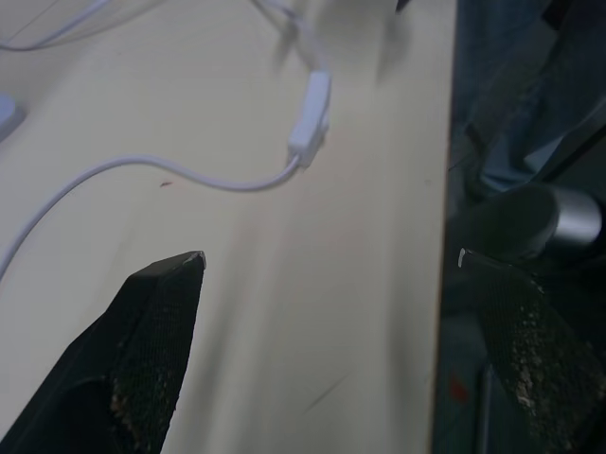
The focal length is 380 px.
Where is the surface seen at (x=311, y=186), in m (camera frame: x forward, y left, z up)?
(0.208, -0.004, 0.023)

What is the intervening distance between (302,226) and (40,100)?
0.21m

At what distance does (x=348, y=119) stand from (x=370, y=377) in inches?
6.06

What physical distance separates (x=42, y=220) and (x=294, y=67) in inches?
7.30

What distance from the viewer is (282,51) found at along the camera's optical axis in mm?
275

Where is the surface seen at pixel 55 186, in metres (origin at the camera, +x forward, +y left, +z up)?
(0.211, 0.142, 0.024)

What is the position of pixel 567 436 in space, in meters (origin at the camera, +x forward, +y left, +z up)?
(0.063, -0.045, -0.036)

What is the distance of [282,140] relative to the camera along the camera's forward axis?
0.23 metres

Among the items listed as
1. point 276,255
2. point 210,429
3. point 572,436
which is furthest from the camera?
point 276,255

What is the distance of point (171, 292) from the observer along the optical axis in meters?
0.08

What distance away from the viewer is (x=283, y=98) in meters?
0.25

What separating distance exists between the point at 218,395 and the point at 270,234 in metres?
0.08

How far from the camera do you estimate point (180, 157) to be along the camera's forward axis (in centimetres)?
22.2

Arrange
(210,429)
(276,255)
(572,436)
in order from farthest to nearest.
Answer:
(276,255) → (210,429) → (572,436)

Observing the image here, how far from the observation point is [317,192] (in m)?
0.21

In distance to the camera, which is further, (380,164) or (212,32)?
(212,32)

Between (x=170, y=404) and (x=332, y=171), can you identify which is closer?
(x=170, y=404)

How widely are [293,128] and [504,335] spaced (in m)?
0.18

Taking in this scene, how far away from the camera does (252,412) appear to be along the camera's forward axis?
0.485ft

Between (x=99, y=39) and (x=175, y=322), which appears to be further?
(x=99, y=39)

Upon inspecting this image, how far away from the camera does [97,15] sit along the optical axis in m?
0.31

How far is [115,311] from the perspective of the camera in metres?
0.07

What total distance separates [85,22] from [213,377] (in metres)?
0.32
